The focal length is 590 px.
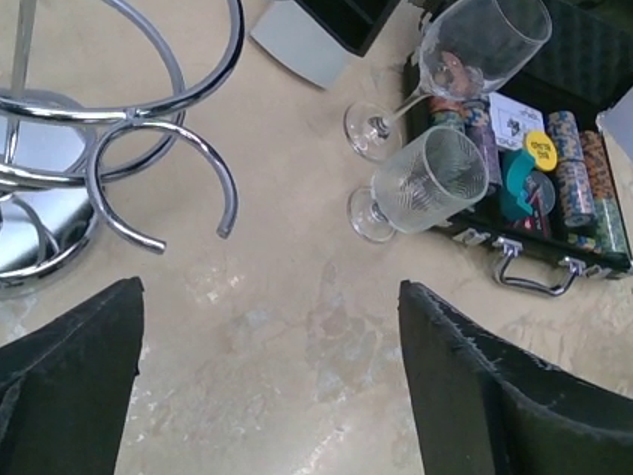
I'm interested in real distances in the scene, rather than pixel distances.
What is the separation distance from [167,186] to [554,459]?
0.42 metres

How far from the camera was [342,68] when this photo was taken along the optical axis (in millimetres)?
557

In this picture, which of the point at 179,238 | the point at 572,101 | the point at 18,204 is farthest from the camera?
the point at 572,101

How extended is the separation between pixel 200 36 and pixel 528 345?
1.434 feet

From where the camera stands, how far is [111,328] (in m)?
0.12

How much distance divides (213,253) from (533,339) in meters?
0.34

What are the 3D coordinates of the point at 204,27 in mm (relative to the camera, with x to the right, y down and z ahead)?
(-103, -193, 524)

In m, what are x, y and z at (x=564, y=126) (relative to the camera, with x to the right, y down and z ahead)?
(0.295, -0.132, 0.694)

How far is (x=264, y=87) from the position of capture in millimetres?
536

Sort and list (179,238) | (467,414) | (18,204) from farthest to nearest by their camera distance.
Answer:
(179,238), (18,204), (467,414)

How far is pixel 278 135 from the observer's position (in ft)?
1.72

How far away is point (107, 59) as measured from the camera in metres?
0.46

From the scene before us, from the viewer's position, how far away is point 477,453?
88mm

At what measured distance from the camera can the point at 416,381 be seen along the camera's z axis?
0.13 metres

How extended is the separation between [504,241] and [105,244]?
37.4cm

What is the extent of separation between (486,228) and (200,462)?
334 millimetres

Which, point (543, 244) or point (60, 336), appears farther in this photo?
point (543, 244)

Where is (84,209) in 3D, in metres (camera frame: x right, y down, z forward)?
(-0.158, -0.019, 0.393)

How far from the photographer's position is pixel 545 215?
0.64 m

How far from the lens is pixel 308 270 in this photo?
49.3 centimetres

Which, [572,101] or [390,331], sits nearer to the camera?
[390,331]

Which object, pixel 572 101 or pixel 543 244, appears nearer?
pixel 543 244

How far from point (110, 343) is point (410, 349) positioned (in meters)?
0.07
